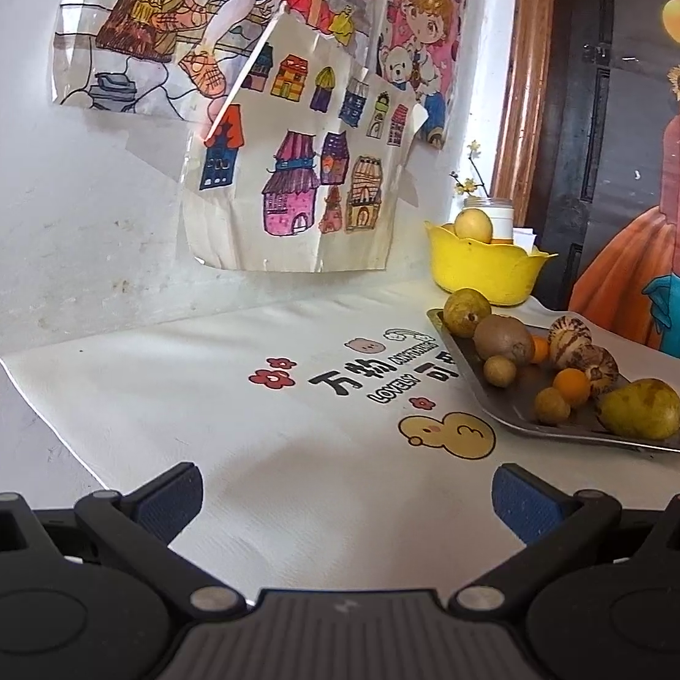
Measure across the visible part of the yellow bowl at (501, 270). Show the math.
Real size ≈ 16.7 cm
Edges: (430, 253), (535, 281)
Size in pixels = √((535 - 430)² + (281 - 253)²) = 109 px
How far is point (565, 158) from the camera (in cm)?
85.5
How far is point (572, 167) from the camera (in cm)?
85.2
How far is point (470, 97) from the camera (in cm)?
72.2
